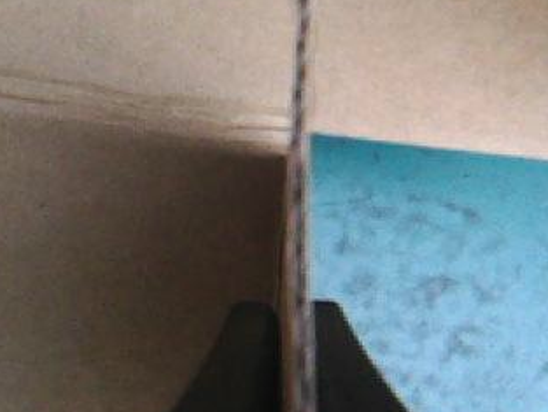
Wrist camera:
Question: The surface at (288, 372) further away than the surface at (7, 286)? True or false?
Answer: false

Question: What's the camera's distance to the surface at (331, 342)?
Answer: approximately 105 mm

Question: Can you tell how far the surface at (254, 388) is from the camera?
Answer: approximately 95 mm

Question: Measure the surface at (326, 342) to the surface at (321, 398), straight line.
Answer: approximately 13 mm

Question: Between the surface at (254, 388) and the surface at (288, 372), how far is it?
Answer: approximately 10 mm

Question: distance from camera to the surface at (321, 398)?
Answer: approximately 93 mm

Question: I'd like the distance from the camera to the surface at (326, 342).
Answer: approximately 105 mm

